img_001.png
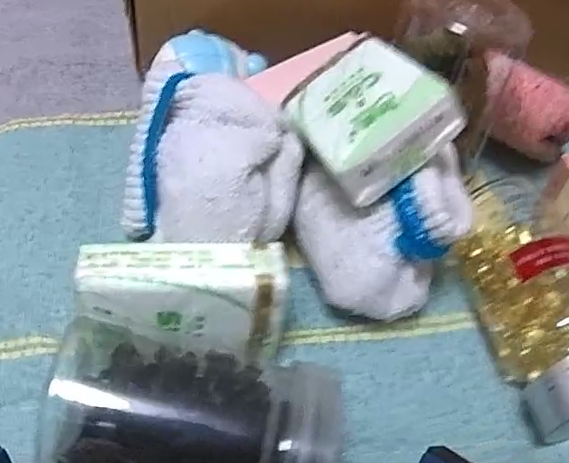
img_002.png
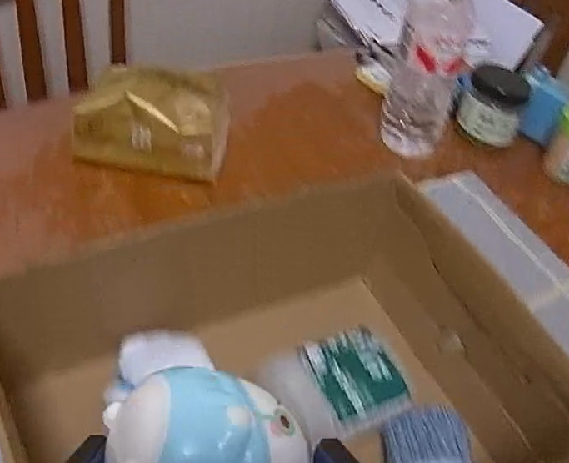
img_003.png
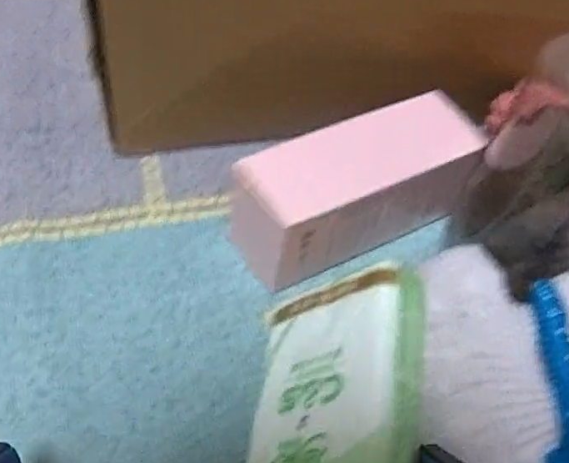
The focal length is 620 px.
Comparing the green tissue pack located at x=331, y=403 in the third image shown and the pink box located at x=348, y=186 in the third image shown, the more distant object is the pink box.
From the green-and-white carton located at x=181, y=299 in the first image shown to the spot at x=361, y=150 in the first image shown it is 7.1 centimeters.
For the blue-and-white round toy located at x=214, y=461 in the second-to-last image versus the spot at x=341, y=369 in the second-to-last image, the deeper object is the spot at x=341, y=369 in the second-to-last image.
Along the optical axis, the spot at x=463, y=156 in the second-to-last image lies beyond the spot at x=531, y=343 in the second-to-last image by 31.1 centimeters.
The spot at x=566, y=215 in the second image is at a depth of 61.6 centimeters.
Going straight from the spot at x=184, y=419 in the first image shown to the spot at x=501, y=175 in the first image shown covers 20.9 centimeters.
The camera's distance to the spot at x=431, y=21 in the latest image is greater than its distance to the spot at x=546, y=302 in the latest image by 3.7 centimeters.
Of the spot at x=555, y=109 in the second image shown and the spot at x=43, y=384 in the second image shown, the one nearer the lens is the spot at x=43, y=384 in the second image shown.
